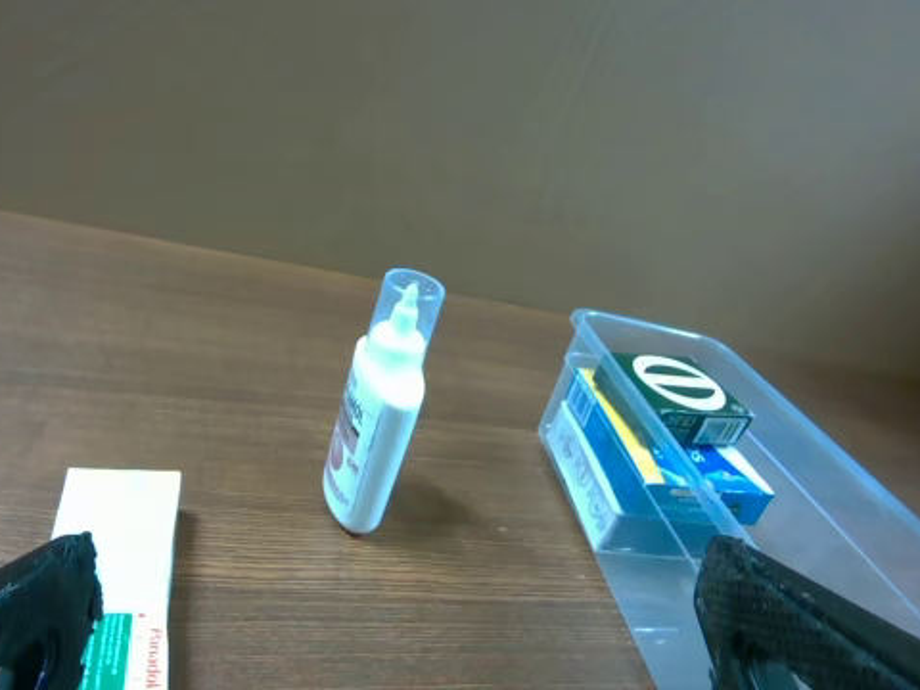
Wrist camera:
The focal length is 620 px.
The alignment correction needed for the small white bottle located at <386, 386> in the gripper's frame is 1 centimetre to the left and 7 centimetres down.
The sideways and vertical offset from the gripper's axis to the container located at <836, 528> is 25 centimetres to the right and 17 centimetres down.
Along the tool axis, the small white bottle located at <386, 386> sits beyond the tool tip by 18 centimetres.
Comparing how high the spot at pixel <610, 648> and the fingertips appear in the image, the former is lower.
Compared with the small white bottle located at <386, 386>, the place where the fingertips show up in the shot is lower.
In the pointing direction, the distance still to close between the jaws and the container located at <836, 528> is 20 centimetres.
